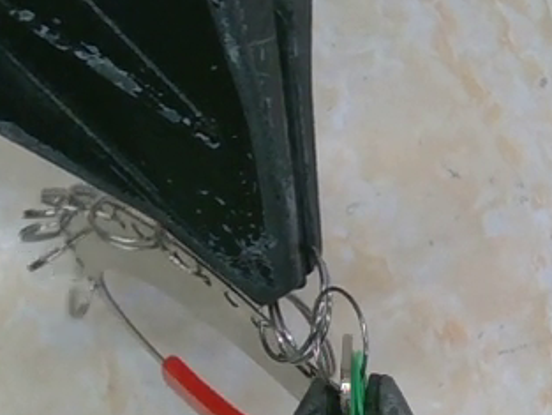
the camera and the point at [120, 378] less than 50cm apart?
Options: No | Yes
=> Yes
What's the range from the camera to the point at [528, 196]?
Options: 52.7cm | 35.1cm | 15.5cm | 23.3cm
=> 35.1cm
does the point at [261, 179] exceed 6cm in distance from the camera
Options: Yes | No
=> Yes
